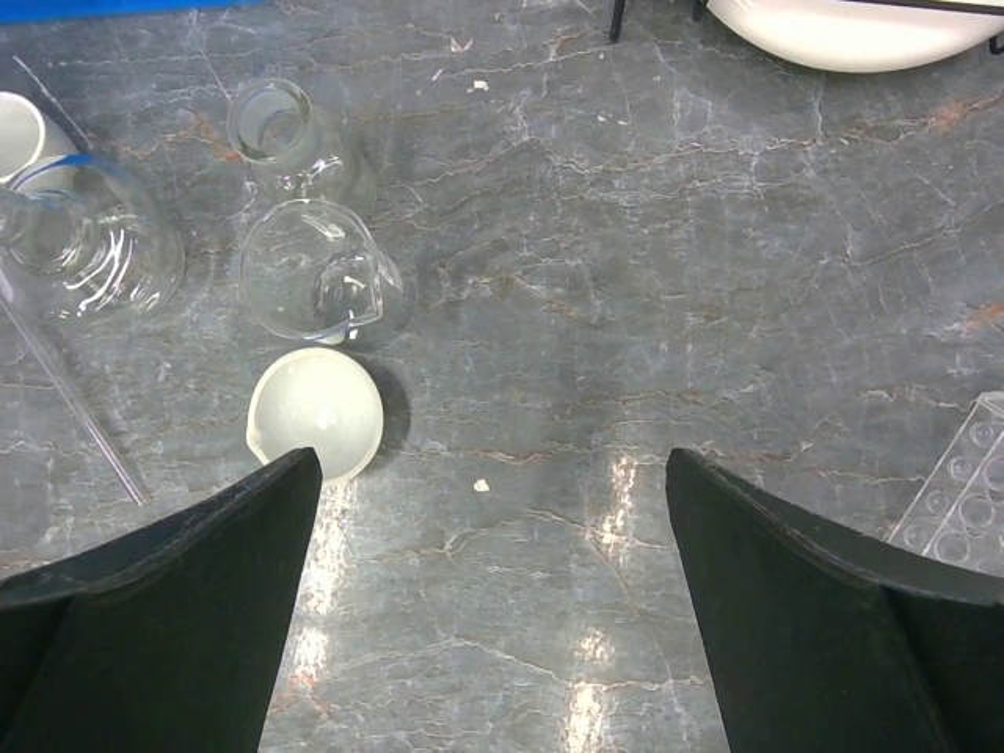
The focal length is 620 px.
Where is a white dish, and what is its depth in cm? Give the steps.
Location: (316, 399)
Edge pixels: (252, 395), (381, 428)
Size in pixels = √((381 − 252)² + (428 − 395)²) = 133 px
True size ≈ 6.5 cm
Distance from the camera = focal length × true size / size in pixels = 620 × 6.5 / 133 = 30.3 cm
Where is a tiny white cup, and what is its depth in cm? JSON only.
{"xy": [33, 140], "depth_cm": 29.3}
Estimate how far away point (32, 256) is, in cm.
25.8
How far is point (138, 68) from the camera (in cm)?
32.6
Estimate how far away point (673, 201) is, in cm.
30.3
